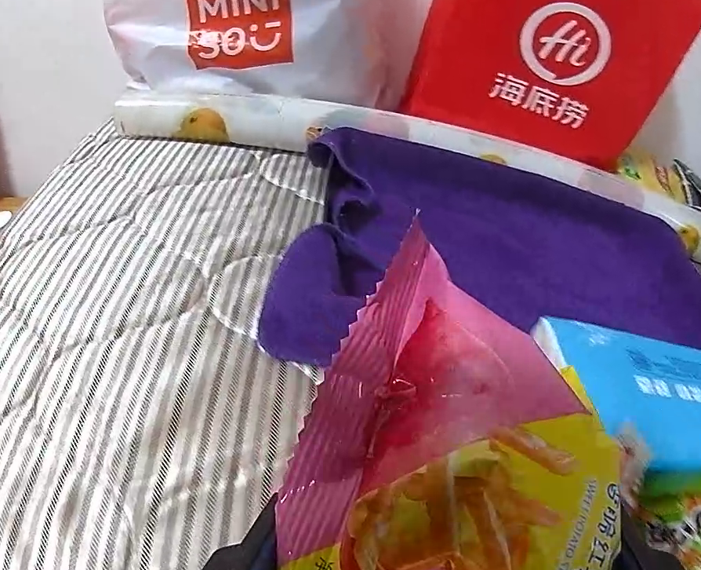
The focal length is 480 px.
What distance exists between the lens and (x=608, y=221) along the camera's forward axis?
0.413m

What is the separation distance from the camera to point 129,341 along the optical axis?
23.7 cm

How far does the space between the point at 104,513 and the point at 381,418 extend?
0.497ft

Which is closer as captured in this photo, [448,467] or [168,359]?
[448,467]

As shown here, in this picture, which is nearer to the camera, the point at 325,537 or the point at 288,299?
the point at 325,537

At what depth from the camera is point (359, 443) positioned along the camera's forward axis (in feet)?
0.289

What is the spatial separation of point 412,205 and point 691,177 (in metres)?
0.419

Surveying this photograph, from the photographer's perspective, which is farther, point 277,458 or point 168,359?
point 168,359

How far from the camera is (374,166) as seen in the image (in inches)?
15.24

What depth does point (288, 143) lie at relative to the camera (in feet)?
1.302

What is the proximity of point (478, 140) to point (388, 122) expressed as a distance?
0.080 meters

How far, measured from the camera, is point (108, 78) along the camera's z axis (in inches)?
20.23

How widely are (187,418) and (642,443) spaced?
19.9 cm

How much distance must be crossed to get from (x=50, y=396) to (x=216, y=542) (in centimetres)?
11.4

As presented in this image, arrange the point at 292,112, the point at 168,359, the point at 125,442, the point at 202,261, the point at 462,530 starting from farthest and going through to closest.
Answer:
the point at 292,112 > the point at 202,261 > the point at 168,359 > the point at 125,442 > the point at 462,530

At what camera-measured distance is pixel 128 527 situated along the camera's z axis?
6.52 inches

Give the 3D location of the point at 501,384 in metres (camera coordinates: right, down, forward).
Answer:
(0.029, 0.019, 0.088)

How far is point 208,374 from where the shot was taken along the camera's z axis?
231 mm

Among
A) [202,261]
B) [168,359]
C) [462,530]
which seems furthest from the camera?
[202,261]

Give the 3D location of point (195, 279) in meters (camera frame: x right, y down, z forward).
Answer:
(-0.093, -0.006, 0.281)

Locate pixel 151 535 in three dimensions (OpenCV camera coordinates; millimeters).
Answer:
(-86, 95, 165)

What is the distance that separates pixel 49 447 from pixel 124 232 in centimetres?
15.8

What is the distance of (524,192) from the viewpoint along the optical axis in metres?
0.404
